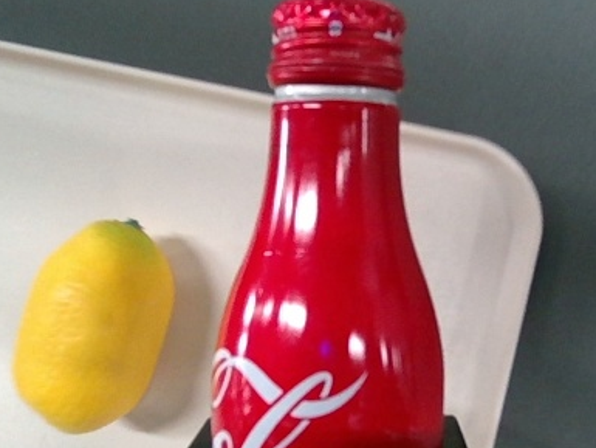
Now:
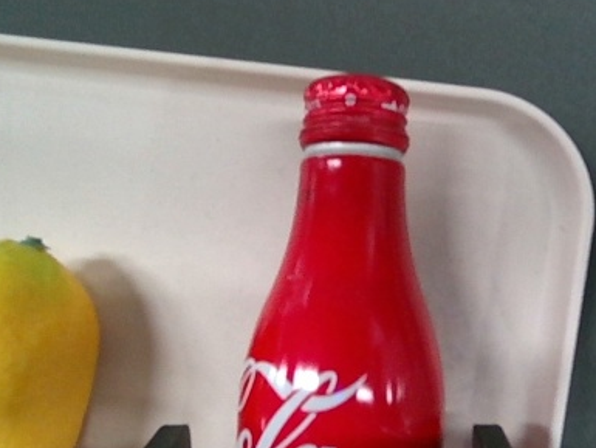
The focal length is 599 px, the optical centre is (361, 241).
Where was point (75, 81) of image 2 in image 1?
[160, 101]
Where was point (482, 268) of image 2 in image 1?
[459, 268]
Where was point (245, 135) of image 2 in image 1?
hidden
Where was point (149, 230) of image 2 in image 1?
[212, 220]
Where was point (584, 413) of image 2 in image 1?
[524, 378]
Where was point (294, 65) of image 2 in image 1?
hidden
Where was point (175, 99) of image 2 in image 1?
[238, 122]
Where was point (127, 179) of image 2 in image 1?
[197, 180]
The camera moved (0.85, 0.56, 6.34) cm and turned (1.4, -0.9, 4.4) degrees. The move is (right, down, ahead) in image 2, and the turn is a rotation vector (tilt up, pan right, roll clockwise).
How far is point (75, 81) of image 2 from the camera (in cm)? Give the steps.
Match in image 1: (160, 101)
Lens distortion: small
With the camera's turn undone = (160, 101) rotated by (-1.4, 0.9, -4.4) degrees = (162, 132)
Parallax in x = 162 - 75 = 87 px
Pixels from centre = 162 - 361 = -199 px
Depth = (focal length * move right - pixels from centre * move ahead) / parallax = (599 * 0.85 - (-199) * 6.34) / 87 = (509.15 - (-1261.66)) / 87 = 1770.81 / 87 = 20.4 cm
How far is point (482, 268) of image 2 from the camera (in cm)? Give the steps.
Match in image 1: (459, 268)
Lens distortion: small
With the camera's turn undone = (459, 268) rotated by (-1.4, 0.9, -4.4) degrees = (471, 275)
Parallax in x = 471 - 482 = -11 px
Pixels from centre = 471 - 361 = 110 px
Depth = (focal length * move right - pixels from centre * move ahead) / parallax = (599 * 0.85 - 110 * 6.34) / (-11) = (509.15 - 697.4) / (-11) = -188.25 / (-11) = 17.1 cm
